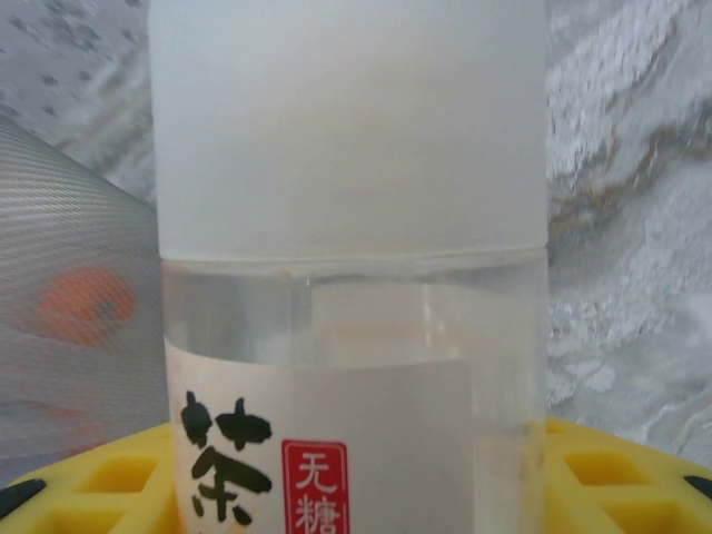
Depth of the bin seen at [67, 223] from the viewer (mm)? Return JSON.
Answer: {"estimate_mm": 169}
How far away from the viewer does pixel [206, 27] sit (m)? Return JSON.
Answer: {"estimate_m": 0.056}
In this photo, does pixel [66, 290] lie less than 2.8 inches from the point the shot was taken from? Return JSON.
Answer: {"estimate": false}
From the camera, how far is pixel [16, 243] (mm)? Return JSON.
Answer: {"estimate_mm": 146}
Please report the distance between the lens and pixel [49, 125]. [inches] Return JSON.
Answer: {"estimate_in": 17.1}
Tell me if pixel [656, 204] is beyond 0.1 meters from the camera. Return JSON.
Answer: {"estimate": true}
